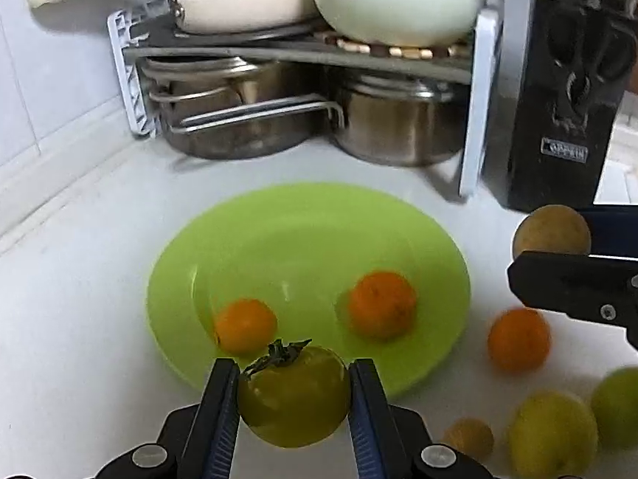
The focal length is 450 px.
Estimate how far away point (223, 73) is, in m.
0.396
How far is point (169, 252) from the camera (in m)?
0.333
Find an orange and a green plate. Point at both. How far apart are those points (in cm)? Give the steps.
Orange: at (381, 302), depth ≈ 26.0 cm
Green plate: at (288, 246), depth ≈ 35.3 cm
Offset in the image plane ≈ 6.6 cm
Depth offset = 35.3 − 26.0 = 9.3 cm
Distance = √(offset in the image plane² + depth offset²) = √(6.6² + 9.3²) = 11.4 cm
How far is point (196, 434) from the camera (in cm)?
8.3
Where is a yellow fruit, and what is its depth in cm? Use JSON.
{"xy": [554, 426], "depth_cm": 17.8}
